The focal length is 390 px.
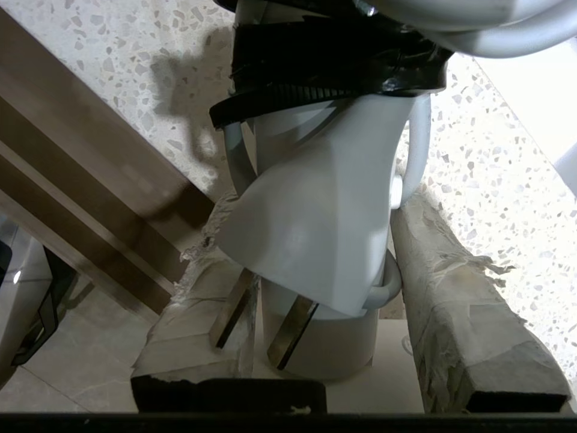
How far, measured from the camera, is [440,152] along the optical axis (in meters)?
0.201

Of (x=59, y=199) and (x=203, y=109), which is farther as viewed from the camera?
(x=59, y=199)

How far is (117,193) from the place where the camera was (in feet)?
2.343

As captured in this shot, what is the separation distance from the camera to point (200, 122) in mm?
181

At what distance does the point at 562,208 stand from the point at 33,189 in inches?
26.67

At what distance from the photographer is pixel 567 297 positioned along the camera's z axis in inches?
9.16

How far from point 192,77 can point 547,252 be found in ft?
0.713

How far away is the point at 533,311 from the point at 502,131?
0.374ft

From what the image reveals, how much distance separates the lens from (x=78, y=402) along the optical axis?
1.055 meters

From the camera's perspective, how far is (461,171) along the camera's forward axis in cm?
20.5

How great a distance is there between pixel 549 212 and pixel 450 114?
0.276ft

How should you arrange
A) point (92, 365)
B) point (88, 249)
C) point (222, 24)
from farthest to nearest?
point (92, 365), point (88, 249), point (222, 24)

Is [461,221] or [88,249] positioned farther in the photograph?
[88,249]

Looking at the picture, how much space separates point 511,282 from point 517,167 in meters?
0.069

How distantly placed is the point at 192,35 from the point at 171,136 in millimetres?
45

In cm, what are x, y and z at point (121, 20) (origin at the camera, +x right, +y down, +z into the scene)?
(-7.1, -8.3, 16.5)

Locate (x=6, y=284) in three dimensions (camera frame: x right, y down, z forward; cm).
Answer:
(-53.2, 12.9, 73.5)

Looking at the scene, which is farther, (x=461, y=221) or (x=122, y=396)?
(x=122, y=396)

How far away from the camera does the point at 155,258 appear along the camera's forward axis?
2.364 feet

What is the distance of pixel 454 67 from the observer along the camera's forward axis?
0.189 m

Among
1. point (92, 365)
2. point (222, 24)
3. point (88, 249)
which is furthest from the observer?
point (92, 365)

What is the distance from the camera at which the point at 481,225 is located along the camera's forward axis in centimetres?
21.5

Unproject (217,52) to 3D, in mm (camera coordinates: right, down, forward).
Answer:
(-31, -72, 171)
